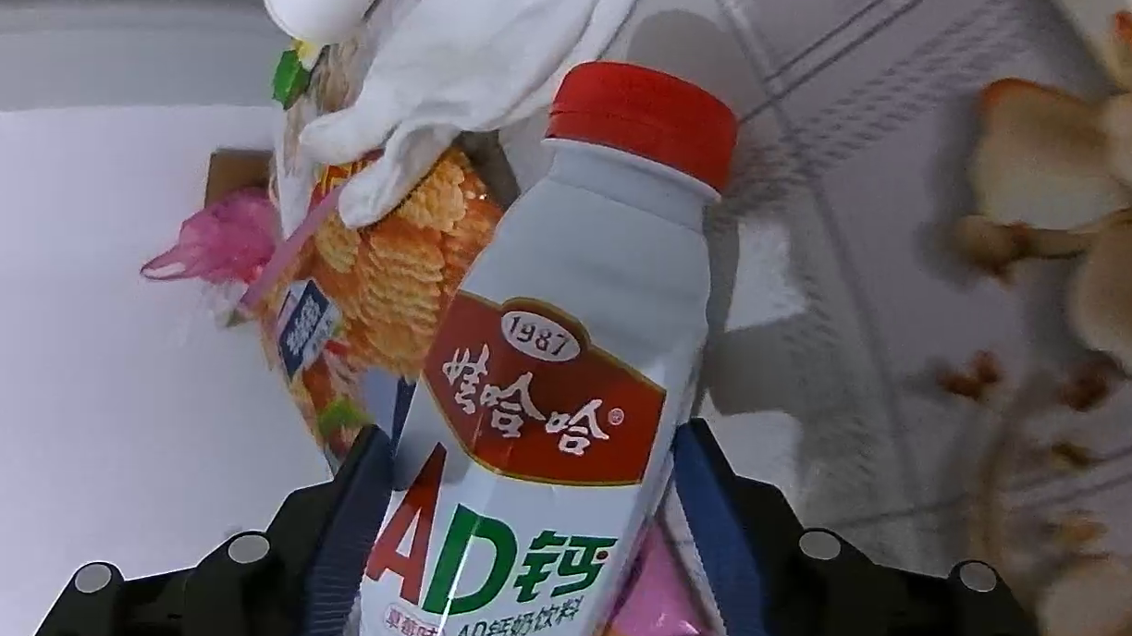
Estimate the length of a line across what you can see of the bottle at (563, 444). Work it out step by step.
Physical size ≈ 5.2 cm
Opposite edges: (415, 393), (665, 479)
Size in the image = √((665 − 415)² + (479 − 393)²) = 264 px
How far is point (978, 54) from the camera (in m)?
0.074
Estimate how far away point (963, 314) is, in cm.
8.3
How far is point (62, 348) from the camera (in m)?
1.045
